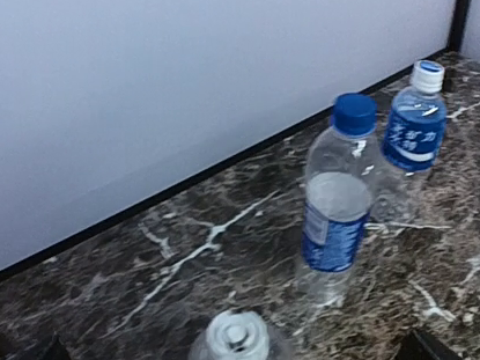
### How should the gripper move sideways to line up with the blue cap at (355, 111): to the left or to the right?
Right.

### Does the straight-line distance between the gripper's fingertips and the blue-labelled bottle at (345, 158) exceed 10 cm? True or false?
True.

